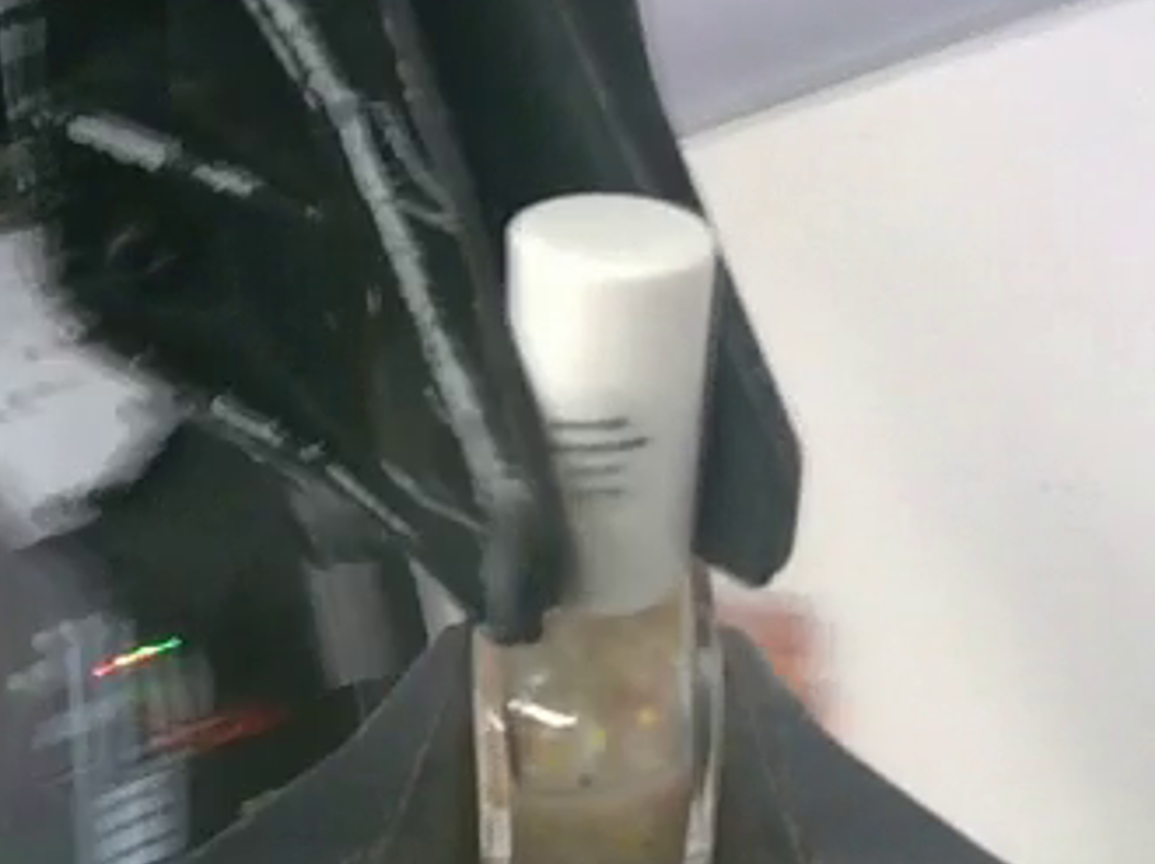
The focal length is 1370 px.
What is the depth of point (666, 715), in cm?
11.3
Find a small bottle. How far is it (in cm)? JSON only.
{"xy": [593, 708], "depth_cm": 11.1}
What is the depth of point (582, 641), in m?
0.111
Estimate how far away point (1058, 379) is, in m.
0.612
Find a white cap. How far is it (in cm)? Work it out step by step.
Position in the image: (610, 271)
Edge pixels: (612, 197), (612, 610)
Size in the image = 610 − 197 = 413 px
Actual size ≈ 3.3 cm
Depth = focal length × actual size / size in the image = 1370 × 3.3 / 413 = 10.9 cm
